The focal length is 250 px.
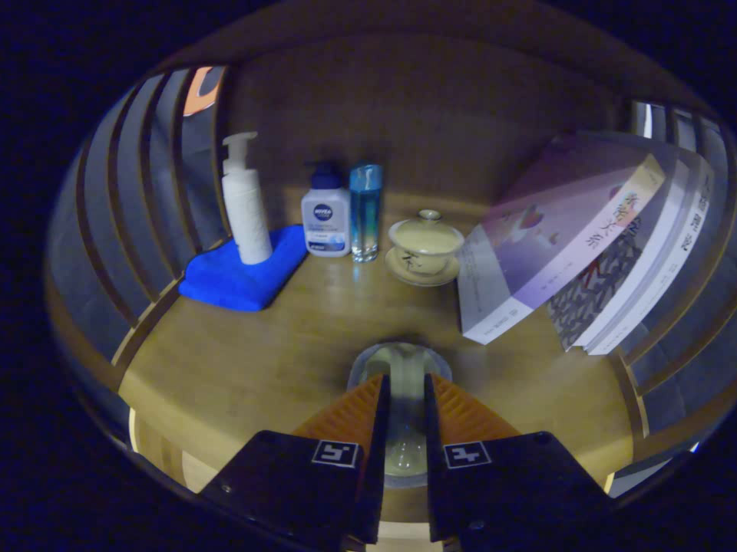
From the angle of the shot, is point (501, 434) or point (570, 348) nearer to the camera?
point (501, 434)

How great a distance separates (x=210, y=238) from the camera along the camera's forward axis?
0.311 m

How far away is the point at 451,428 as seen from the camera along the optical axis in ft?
0.260

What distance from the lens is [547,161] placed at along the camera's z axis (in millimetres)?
184

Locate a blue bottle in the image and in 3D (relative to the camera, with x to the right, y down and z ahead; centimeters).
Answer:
[365,211], at (-0.5, -8.1, 26.7)

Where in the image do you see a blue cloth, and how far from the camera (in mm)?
[242,276], 257 mm

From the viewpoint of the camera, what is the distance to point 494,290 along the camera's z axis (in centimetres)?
19.0

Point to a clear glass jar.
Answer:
(404,368)

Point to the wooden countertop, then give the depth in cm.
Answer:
(235, 368), 18.5 cm

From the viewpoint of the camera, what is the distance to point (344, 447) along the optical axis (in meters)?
0.065

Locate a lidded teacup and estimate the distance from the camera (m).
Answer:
(425,244), 0.240 m

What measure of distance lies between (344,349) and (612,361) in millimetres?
289

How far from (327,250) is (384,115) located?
0.198 m

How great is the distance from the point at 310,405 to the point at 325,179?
24.6cm

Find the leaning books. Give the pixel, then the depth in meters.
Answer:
(565, 238), 0.132 meters

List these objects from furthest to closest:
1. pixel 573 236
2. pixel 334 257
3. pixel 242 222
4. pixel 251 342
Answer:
pixel 334 257
pixel 242 222
pixel 251 342
pixel 573 236

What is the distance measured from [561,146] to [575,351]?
25.1 cm

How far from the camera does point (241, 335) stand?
215mm

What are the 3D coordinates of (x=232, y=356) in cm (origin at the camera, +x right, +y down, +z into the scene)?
(-12.7, 8.0, 19.5)

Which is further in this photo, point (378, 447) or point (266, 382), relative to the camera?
point (266, 382)

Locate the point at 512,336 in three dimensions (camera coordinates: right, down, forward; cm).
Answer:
(13.8, 6.7, 20.9)

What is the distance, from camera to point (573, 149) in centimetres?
14.7

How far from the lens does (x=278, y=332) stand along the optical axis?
221mm
